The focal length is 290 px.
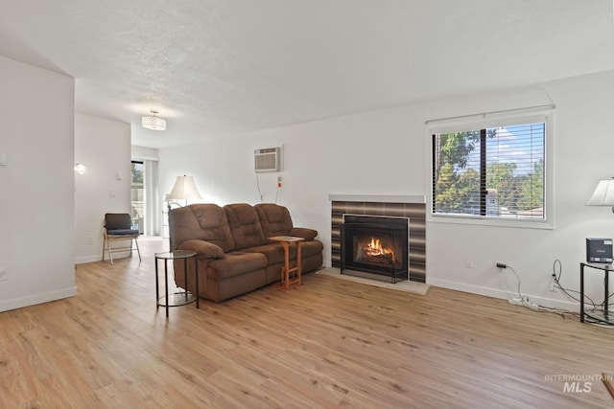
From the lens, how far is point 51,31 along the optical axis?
2357mm

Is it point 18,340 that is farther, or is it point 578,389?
point 18,340

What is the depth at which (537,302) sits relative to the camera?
3.24 metres

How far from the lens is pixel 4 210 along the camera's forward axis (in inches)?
116

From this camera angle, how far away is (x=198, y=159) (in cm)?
697

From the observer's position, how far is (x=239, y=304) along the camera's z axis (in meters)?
3.26

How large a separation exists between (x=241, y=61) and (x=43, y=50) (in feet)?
5.91

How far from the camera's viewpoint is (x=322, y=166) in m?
4.93

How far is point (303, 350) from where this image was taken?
2297mm

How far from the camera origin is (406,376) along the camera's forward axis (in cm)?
196

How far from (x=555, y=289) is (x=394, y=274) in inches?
67.9

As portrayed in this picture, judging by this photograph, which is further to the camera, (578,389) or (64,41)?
(64,41)

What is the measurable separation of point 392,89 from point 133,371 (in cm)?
366

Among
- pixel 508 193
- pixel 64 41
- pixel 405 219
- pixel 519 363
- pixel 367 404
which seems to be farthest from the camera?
pixel 405 219

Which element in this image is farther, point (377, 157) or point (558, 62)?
point (377, 157)

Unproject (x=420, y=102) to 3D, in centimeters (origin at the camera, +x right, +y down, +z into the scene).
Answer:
(153, -137, 395)

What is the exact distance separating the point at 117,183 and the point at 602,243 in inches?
274

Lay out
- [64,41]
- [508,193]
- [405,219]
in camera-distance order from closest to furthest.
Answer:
[64,41] < [508,193] < [405,219]

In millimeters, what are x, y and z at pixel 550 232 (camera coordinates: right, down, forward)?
(2647, 303, 3188)

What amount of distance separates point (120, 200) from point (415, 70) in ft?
18.0

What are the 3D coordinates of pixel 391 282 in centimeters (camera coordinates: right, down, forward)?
(117, 107, 402)

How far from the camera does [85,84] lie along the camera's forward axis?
3.52 m

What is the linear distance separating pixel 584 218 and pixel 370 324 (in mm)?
2479
